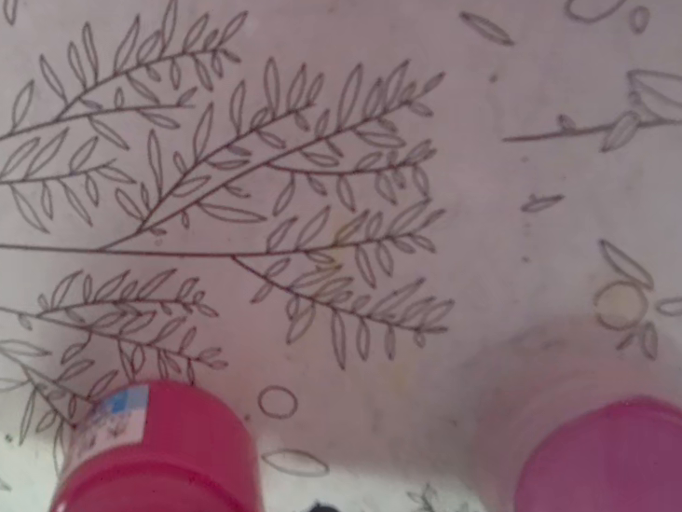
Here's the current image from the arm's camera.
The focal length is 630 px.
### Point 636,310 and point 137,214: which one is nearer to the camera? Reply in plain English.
It looks like point 137,214 is nearer.

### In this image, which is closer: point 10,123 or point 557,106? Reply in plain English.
It looks like point 10,123 is nearer.

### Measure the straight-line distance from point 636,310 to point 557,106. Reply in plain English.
It's about 1.4 inches.

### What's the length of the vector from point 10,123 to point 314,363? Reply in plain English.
Roughly 2.5 inches.

